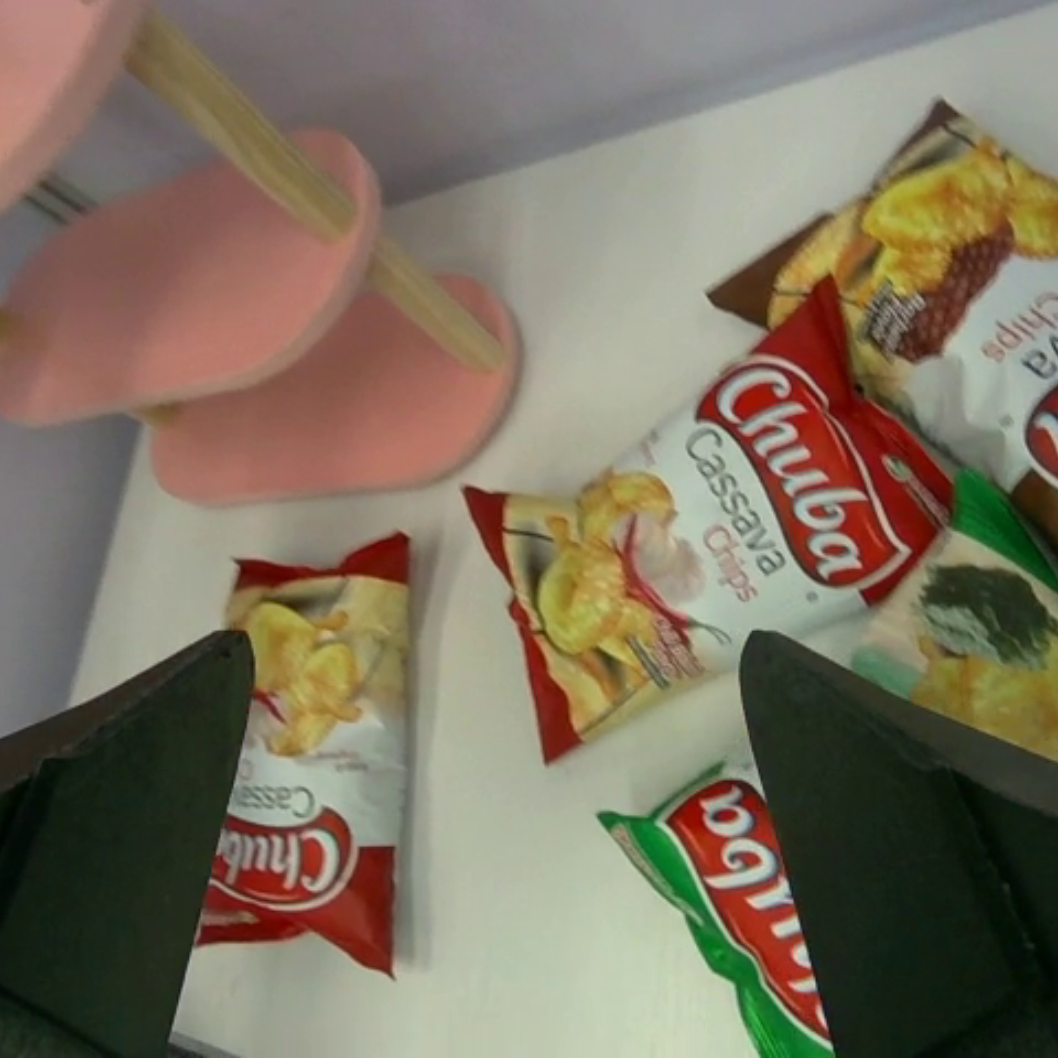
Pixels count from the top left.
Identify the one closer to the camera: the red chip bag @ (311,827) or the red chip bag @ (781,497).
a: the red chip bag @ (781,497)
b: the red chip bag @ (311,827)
a: the red chip bag @ (781,497)
